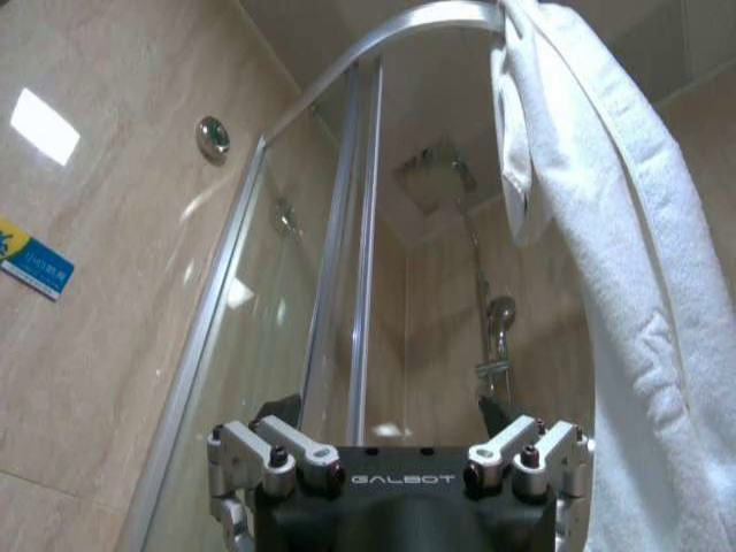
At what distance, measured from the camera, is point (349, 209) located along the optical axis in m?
0.69

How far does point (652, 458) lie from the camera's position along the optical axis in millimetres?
383

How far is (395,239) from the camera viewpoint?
1626 mm

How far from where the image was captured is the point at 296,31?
1300mm

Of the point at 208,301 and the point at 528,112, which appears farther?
the point at 208,301

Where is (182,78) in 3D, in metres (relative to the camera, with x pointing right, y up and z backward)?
(-0.513, 0.408, -1.001)

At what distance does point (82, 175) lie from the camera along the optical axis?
735mm

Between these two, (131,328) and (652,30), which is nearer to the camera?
(131,328)

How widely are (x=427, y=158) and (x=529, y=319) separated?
0.56 meters

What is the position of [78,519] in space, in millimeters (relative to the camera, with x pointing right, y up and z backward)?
(-474, -288, -597)

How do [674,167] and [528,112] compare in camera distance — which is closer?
[674,167]

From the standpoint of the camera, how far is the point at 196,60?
1.05 metres

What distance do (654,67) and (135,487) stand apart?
1.75 metres

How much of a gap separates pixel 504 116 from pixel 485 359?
0.81m

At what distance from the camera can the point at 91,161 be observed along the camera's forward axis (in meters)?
0.76

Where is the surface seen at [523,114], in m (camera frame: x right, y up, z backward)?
(0.268, 0.222, -0.662)

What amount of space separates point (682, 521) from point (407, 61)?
1.16 metres

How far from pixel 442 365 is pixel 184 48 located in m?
1.16

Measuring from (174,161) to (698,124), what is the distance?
1.63m

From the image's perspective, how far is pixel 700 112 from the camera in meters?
1.27

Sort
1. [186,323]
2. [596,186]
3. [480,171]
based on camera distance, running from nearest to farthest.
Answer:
[596,186] < [186,323] < [480,171]

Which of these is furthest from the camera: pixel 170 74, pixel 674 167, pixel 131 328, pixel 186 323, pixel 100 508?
pixel 170 74

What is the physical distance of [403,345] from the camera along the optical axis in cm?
159.5
